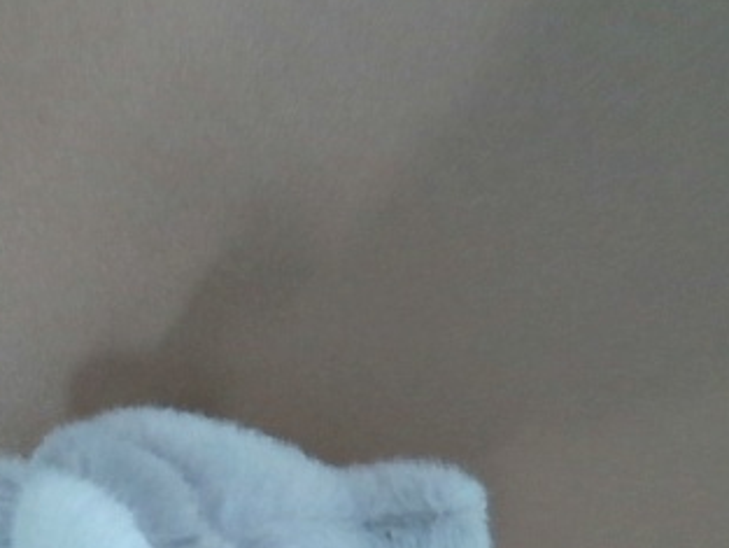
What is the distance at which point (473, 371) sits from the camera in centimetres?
21.9

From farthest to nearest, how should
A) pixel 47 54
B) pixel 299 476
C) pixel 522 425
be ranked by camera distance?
pixel 522 425 > pixel 47 54 > pixel 299 476

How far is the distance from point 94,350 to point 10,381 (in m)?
0.022

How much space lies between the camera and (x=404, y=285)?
216 mm

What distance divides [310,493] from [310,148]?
0.280ft

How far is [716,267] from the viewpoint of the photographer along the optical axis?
22.3 centimetres

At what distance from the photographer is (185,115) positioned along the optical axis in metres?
0.206

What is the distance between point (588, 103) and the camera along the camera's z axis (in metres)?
0.216

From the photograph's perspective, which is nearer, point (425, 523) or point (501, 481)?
point (425, 523)

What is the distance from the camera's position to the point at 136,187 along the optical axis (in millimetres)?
206

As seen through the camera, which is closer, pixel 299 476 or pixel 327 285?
pixel 299 476

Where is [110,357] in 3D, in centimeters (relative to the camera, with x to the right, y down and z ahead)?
(-6.0, 2.0, 20.6)

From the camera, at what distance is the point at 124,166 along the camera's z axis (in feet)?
0.673

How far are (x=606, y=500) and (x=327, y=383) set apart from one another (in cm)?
7.4

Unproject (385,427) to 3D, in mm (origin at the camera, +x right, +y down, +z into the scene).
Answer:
(5, 37, 217)

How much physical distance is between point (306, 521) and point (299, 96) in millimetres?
100

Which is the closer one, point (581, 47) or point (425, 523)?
point (425, 523)

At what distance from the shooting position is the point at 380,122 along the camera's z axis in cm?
21.2

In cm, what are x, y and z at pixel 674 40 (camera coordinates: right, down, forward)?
(6.7, -5.1, 21.7)

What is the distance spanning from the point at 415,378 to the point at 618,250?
0.180 feet

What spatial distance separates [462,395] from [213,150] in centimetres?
8.2

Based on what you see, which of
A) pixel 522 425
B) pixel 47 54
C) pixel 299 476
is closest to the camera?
pixel 299 476

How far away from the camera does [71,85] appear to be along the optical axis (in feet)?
0.664
